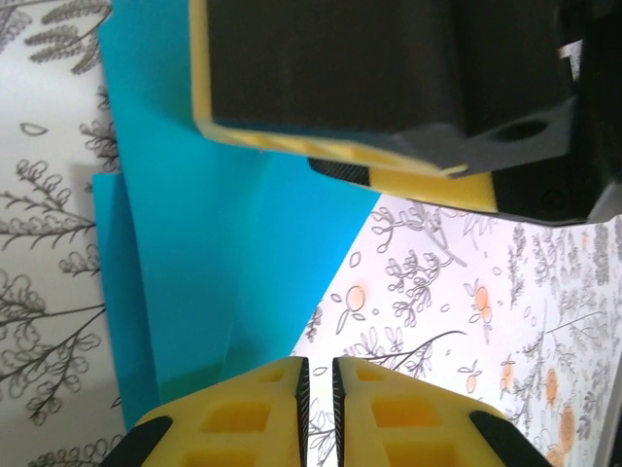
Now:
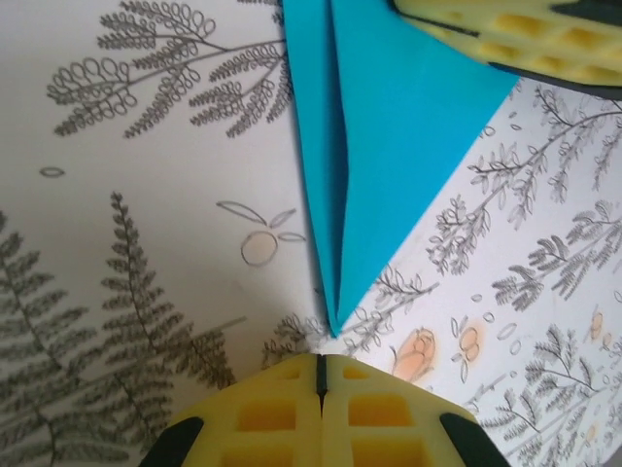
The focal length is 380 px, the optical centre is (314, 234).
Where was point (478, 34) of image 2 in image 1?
moved
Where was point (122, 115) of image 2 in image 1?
out of view
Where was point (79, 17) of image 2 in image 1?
out of view
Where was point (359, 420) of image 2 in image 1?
on the gripper
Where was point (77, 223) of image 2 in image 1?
out of view
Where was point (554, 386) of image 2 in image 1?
out of view
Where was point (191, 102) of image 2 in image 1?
out of view
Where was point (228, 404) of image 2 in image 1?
on the gripper
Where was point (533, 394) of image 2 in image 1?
out of view
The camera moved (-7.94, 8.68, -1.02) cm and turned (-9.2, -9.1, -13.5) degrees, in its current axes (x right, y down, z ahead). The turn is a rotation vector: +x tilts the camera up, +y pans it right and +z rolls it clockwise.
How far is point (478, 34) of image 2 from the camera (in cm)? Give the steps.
In image 1: it moved, so can't triangulate
Depth ≈ 8.6 cm
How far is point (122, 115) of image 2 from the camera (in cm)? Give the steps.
In image 1: out of view, so can't triangulate
Depth ≈ 6.7 cm
